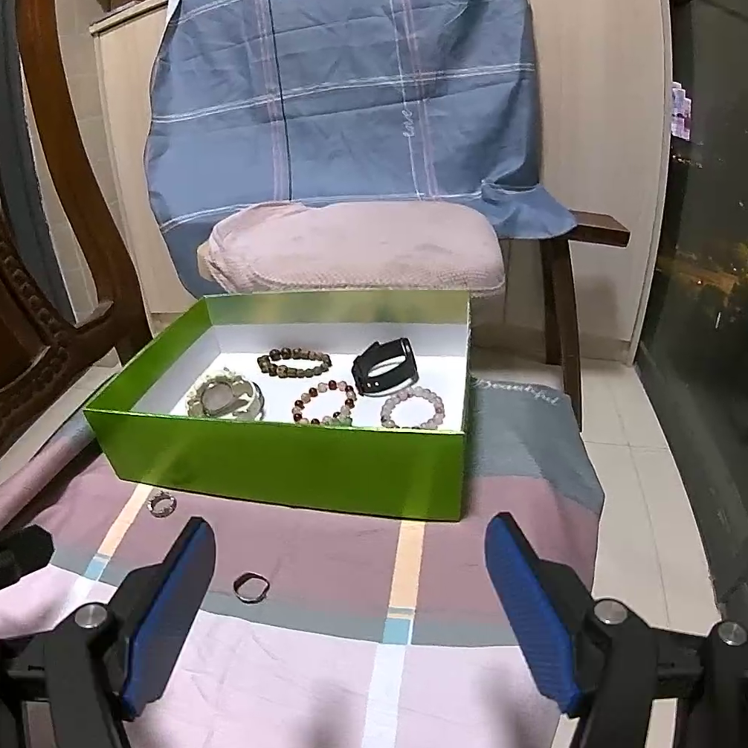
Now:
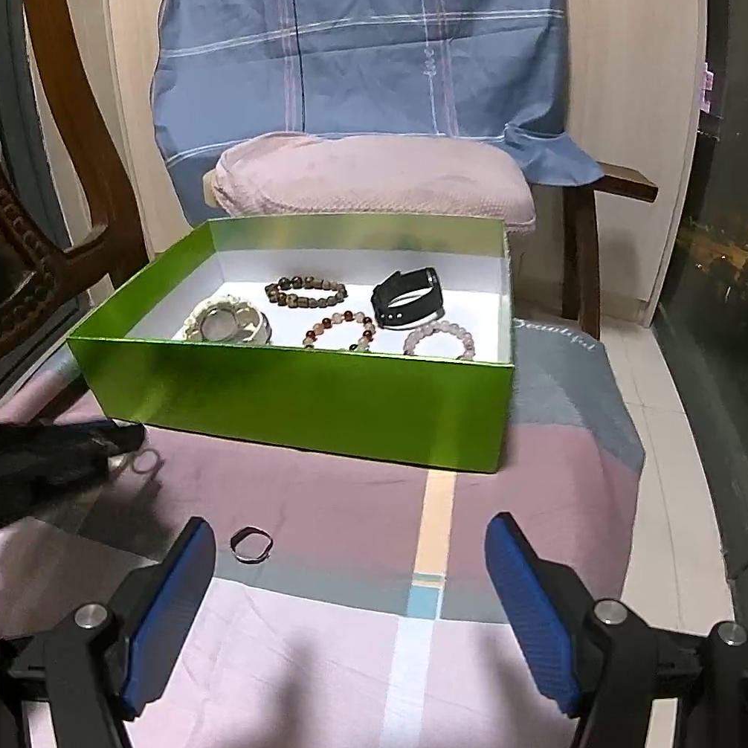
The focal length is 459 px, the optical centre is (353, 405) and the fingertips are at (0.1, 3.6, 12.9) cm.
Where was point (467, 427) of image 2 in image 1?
[434, 484]
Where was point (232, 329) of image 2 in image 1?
[229, 399]
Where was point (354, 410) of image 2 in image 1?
[336, 473]
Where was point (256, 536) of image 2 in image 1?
[255, 580]
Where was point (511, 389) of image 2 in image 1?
[470, 450]
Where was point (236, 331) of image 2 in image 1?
[233, 400]
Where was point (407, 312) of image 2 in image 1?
[384, 380]
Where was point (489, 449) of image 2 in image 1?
[453, 502]
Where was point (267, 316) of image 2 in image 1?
[259, 387]
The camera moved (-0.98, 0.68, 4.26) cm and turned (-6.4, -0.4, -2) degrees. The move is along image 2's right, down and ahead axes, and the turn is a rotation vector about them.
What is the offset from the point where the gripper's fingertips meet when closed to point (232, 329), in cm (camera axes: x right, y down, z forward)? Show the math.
Same point in image 1: (229, 399)
Lens distortion: too large to triangulate
Depth ≈ 35.6 cm
Right of the camera ≈ -9.7 cm
Down from the camera ≈ -6.0 cm
From the fingertips = (right, down, depth) − fingertips = (-9.7, -6.0, 35.6) − (0.1, 3.6, 12.9) = (-9.8, -9.6, 22.7) cm
Would the fingertips close on that exact spot? no
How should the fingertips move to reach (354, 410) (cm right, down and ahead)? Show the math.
Same point in image 1: (336, 473)
Lens distortion: small
Corrected for the turn = (336, 473) rotated by (6.4, 0.4, 2) degrees = (338, 421)
Shift in x = 338 − 354 = -16 px
Pixels from centre = 338 − 353 = -15 px
Depth = (focal length × move right − pixels from centre × move ahead) / shift = (459 × (-0.98) − (-15) × 4.26) / (-16) = (-449.82 − (-63.9)) / (-16) = -385.92 / (-16) = 24.1 cm
Right of the camera = (x − centre x) × depth / focal length = (354 − 353) × 24.1 / 459 = 0.1 cm
Down from the camera = (y − centre y) × depth / focal length = (410 − 405) × 24.1 / 459 = 0.3 cm
From the fingertips = (right, down, depth) − fingertips = (0.1, 0.3, 24.1) − (0.1, 3.6, 12.9) = (0.0, -3.3, 11.2) cm
Would the fingertips close on that exact spot? no
